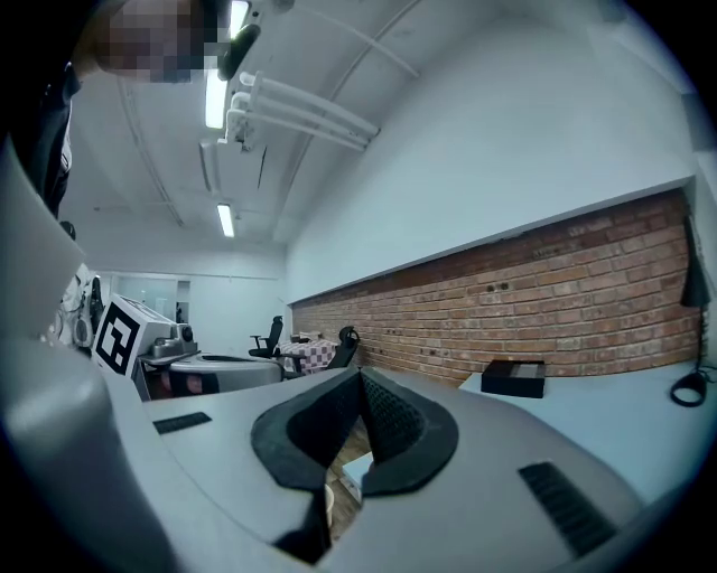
depth of the surface at (483, 240)
[A] 99.3 cm [B] 45.7 cm [C] 31.0 cm [D] 67.4 cm
D
Camera distance of the surface at (437, 196)?
[A] 48.1 cm [B] 84.8 cm
B
Tell me which of the surface at (413, 289) and the surface at (271, 157) sits nearer to the lens.
[A] the surface at (271, 157) [B] the surface at (413, 289)
B
